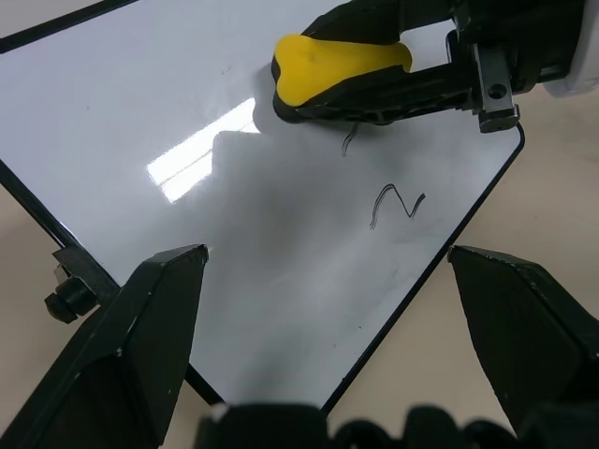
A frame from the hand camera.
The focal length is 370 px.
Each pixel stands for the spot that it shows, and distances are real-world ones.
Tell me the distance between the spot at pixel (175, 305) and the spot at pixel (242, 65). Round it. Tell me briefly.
roughly 14 centimeters
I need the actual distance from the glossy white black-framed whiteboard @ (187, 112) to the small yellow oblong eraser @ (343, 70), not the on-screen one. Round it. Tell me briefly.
About 7 centimeters, straight-line.
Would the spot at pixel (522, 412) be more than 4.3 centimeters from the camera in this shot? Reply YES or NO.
YES.
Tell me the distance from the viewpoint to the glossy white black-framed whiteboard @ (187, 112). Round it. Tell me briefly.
Depth: 16 centimeters.
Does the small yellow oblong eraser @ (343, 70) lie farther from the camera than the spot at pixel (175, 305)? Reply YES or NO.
YES.
